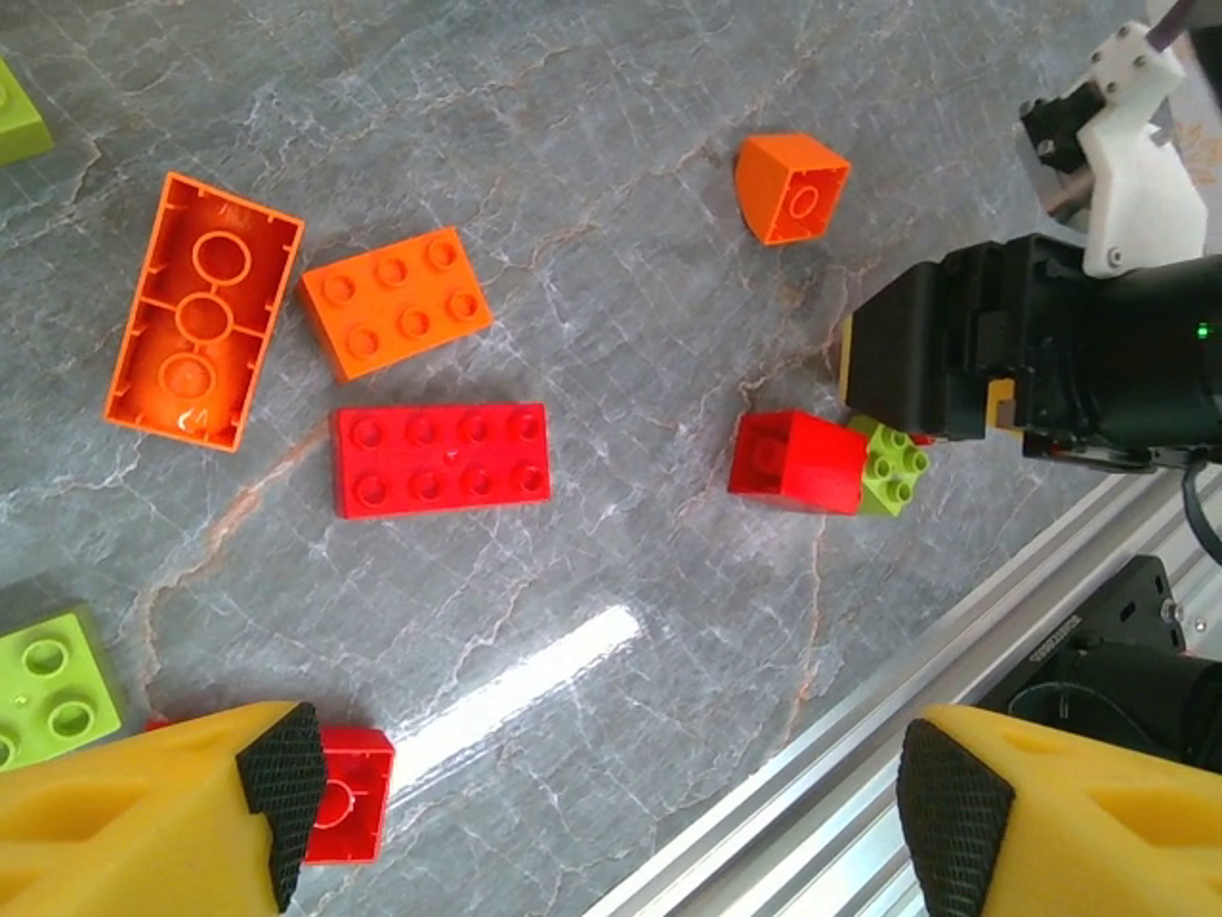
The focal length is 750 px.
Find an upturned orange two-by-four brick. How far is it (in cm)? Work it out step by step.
Location: (203, 312)
Edge pixels: (171, 439), (236, 197)
Span in pixels = sqrt((236 - 171)^2 + (439 - 197)^2) = 251 px
Real span ≈ 6.3 cm
Distance from the camera = focal length * real span / span in pixels = 750 * 6.3 / 251 = 18.8 cm
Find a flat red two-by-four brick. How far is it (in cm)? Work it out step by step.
Location: (442, 461)
Edge pixels: (335, 463), (549, 457)
Span in pixels = sqrt((549 - 335)^2 + (463 - 457)^2) = 214 px
Real span ≈ 6.5 cm
Distance from the camera = focal length * real span / span in pixels = 750 * 6.5 / 214 = 22.8 cm
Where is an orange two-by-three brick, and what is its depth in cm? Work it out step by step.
Location: (396, 298)
Edge pixels: (320, 329), (473, 270)
Span in pixels = sqrt((473 - 320)^2 + (329 - 270)^2) = 164 px
Real span ≈ 4.8 cm
Distance from the camera = focal length * real span / span in pixels = 750 * 4.8 / 164 = 22.0 cm
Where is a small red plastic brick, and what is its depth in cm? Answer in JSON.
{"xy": [348, 791], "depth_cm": 20.6}
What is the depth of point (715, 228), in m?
0.295
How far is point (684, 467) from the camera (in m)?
0.286
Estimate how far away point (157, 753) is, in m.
0.074
